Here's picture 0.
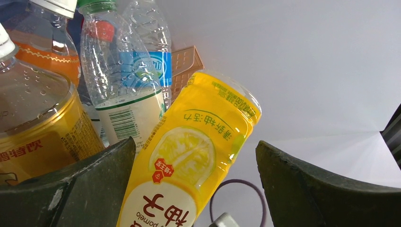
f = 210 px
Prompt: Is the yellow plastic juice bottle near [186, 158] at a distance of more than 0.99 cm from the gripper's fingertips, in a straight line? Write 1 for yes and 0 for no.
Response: 1

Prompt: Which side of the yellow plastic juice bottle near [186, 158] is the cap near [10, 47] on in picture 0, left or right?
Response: left

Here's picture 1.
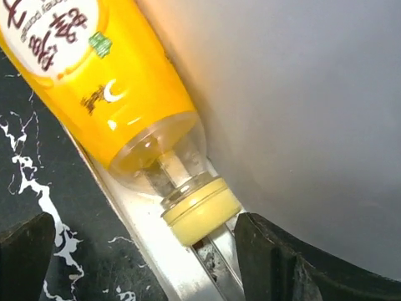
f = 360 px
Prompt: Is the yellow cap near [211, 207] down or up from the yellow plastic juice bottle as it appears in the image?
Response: down

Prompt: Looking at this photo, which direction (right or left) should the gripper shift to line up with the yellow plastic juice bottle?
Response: left

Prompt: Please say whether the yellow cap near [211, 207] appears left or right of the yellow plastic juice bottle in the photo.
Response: right

